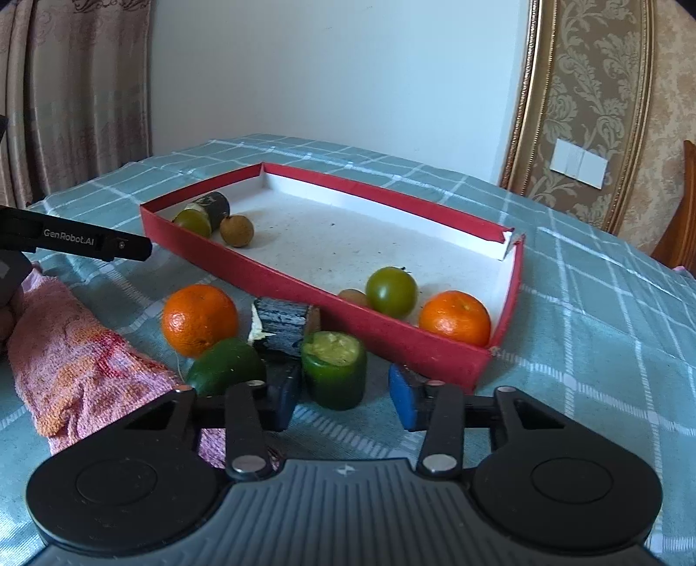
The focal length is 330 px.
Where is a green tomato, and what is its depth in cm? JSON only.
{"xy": [391, 292], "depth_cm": 19.9}
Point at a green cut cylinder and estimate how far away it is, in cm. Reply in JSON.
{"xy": [335, 369], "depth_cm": 14.1}
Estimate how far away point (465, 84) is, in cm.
70.7
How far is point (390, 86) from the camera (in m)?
0.762
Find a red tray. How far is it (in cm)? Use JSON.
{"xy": [304, 287], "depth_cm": 18.3}
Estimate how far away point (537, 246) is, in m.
0.359
